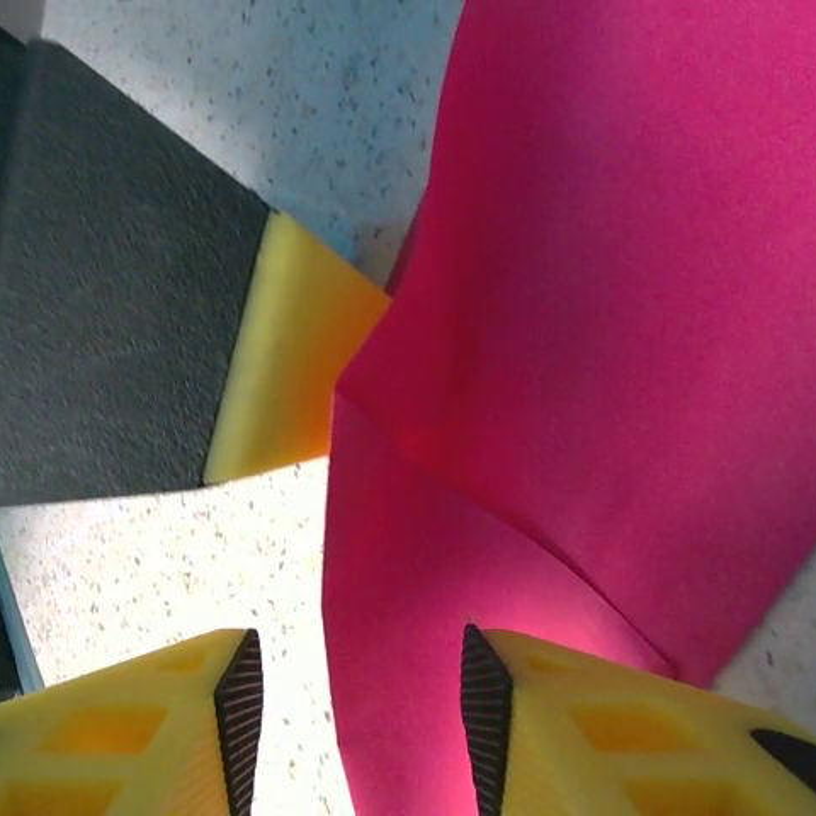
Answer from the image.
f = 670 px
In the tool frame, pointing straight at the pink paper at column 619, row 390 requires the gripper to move up.
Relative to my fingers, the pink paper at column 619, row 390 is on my right.
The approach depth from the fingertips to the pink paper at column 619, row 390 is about 0.028 m.
